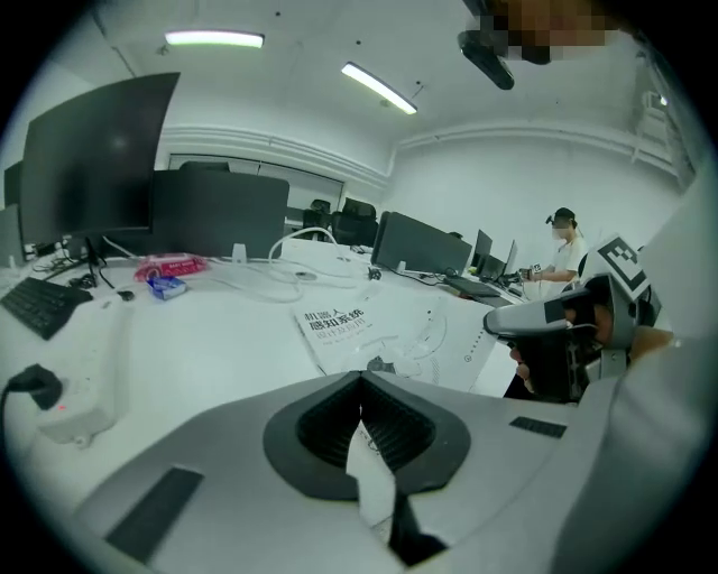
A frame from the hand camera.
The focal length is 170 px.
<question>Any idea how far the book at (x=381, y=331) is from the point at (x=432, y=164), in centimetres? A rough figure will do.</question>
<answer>The distance is about 349 centimetres.</answer>
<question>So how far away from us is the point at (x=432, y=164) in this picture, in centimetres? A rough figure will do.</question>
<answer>251 centimetres, roughly.</answer>
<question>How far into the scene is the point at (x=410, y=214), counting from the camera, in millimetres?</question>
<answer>Estimated at 3008 millimetres.</answer>
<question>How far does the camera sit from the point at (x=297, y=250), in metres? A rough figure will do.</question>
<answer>That's 0.74 metres.</answer>
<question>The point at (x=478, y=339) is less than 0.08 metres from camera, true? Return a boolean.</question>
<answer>False</answer>
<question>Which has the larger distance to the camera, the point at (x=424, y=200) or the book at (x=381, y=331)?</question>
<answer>That would be the point at (x=424, y=200).</answer>
